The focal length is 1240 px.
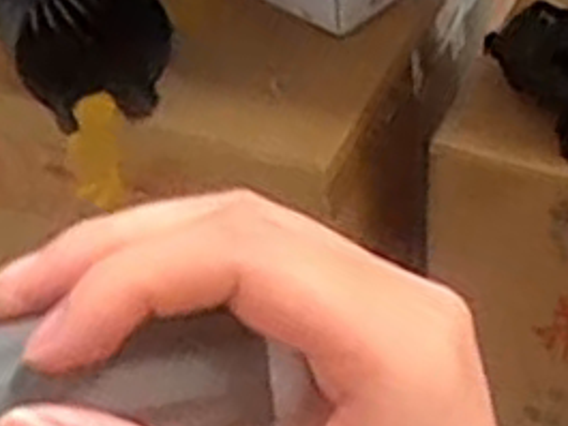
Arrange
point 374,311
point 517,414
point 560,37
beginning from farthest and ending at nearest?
1. point 517,414
2. point 560,37
3. point 374,311

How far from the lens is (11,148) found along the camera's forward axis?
3.606 ft

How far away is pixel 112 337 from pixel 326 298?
4.0 cm

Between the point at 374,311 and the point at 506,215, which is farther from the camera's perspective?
the point at 506,215

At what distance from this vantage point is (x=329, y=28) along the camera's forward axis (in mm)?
1116

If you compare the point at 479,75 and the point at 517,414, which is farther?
the point at 517,414

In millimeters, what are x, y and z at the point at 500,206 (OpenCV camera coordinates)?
(170, -5, 966)

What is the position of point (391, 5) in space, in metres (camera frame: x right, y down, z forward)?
(0.094, -0.183, 1.094)

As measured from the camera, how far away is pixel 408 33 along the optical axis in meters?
1.133

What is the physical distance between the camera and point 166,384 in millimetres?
246

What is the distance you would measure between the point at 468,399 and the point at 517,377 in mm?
867

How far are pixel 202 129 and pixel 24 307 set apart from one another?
2.486 ft

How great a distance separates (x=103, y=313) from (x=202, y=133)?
0.777 metres

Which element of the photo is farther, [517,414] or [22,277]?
[517,414]

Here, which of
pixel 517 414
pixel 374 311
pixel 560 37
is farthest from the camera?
pixel 517 414

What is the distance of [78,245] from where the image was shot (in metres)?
0.255

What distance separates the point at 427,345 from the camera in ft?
0.802

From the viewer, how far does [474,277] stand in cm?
104.6

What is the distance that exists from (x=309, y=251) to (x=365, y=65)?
0.935m

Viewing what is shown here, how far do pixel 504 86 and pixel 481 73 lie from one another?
2.4 centimetres

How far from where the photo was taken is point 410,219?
1.039 m

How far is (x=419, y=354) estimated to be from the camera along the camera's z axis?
243 millimetres

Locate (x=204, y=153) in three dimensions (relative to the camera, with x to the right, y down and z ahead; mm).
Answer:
(-59, -46, 987)
